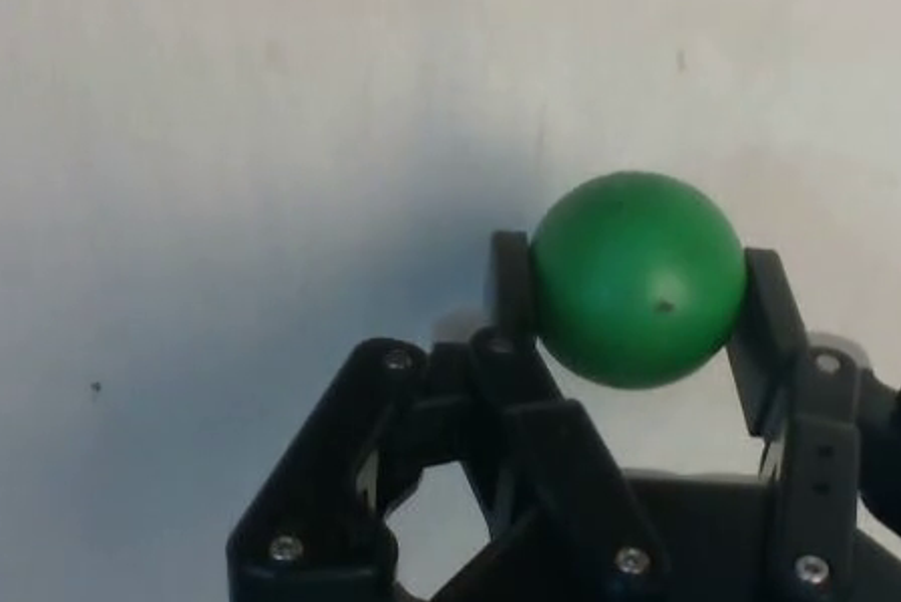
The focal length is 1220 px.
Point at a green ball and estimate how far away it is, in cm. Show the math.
Position in the image: (636, 256)
Edges: (632, 171), (647, 388)
Apparent size = √((647 − 632)² + (388 − 171)²) = 218 px
Actual size ≈ 3.8 cm
Distance from the camera = focal length × actual size ÷ apparent size = 1220 × 3.8 ÷ 218 = 21.3 cm
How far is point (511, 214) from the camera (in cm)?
30.3
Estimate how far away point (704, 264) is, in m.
0.21
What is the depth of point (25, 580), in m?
0.35
